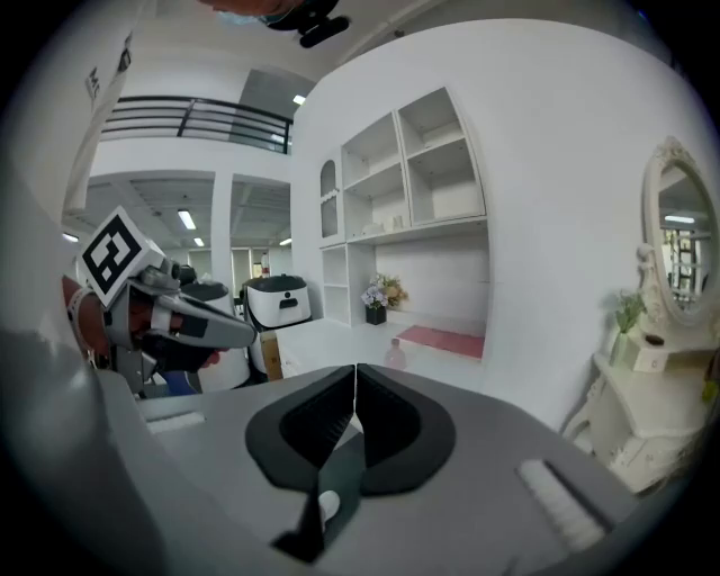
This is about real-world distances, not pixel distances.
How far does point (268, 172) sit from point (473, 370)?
249.4 centimetres

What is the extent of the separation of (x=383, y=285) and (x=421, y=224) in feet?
1.308

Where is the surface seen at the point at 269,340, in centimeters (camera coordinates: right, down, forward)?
(-56.5, 35.5, 96.3)

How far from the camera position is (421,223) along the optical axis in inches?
24.19

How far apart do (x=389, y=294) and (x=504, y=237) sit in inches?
24.82

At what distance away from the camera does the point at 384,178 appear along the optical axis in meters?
0.775

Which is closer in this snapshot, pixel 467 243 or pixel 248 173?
pixel 467 243

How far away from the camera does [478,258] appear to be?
0.672m

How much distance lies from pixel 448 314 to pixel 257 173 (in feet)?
7.574

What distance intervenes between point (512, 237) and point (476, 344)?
470 mm

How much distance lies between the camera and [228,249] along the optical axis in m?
1.492

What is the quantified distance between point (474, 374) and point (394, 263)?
0.705 m

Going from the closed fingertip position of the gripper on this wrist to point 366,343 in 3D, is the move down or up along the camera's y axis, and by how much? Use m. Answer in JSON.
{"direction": "down", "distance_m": 0.229}

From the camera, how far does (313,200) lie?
5.020 ft

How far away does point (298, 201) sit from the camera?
1.744 meters

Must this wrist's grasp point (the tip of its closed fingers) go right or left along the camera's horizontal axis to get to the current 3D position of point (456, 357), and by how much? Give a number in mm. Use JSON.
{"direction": "right", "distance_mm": 376}

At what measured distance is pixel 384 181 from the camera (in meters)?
0.811

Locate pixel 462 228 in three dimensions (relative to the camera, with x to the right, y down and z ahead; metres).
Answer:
(0.412, -0.219, 0.601)

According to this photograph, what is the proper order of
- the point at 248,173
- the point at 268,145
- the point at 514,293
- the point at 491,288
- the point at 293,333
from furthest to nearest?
the point at 268,145 > the point at 248,173 > the point at 293,333 > the point at 514,293 > the point at 491,288

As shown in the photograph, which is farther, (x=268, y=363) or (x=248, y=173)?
(x=248, y=173)

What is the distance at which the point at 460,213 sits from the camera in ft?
2.278

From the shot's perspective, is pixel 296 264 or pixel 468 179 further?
pixel 296 264

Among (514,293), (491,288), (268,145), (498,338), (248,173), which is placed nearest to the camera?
(491,288)

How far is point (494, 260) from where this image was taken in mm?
451

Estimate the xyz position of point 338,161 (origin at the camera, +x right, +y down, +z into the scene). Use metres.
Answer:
(-0.128, -0.722, 0.873)

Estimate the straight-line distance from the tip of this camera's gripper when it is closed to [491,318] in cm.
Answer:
57.3

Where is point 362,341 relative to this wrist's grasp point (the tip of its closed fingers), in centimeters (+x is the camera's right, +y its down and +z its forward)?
(2.2, 22.6, 69.0)
